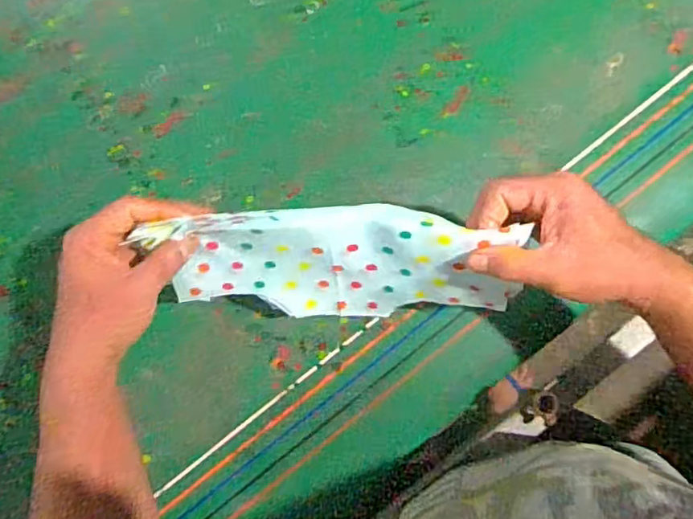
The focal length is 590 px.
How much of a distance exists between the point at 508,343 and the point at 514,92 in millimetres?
267

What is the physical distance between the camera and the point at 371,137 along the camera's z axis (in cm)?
64.5

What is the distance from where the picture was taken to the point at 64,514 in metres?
0.440

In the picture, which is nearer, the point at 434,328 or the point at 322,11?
the point at 434,328

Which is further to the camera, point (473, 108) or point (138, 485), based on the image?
point (473, 108)

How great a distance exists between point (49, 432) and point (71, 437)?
0.051 ft

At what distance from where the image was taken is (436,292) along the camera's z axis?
496 millimetres

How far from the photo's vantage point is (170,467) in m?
0.604

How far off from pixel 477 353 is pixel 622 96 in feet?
1.023

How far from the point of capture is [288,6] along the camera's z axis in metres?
0.678

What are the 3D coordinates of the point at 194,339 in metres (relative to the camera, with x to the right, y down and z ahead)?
(-0.154, 0.081, 0.605)

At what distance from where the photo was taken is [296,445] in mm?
594

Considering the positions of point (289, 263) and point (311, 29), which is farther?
point (311, 29)

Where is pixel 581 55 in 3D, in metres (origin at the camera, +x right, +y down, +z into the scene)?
(0.253, -0.220, 0.638)

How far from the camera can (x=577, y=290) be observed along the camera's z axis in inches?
16.00

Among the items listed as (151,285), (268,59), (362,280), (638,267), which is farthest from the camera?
(268,59)

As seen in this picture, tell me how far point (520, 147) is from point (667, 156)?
146 millimetres

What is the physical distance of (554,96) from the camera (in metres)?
0.634

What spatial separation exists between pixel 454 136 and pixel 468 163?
0.118ft

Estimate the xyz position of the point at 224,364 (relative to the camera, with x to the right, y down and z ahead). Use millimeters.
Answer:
(-127, 109, 617)

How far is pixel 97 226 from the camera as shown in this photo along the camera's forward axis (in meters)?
0.445

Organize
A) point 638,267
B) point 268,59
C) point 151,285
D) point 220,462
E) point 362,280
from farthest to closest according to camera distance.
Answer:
1. point 268,59
2. point 220,462
3. point 362,280
4. point 151,285
5. point 638,267

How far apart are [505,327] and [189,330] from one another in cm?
31.7
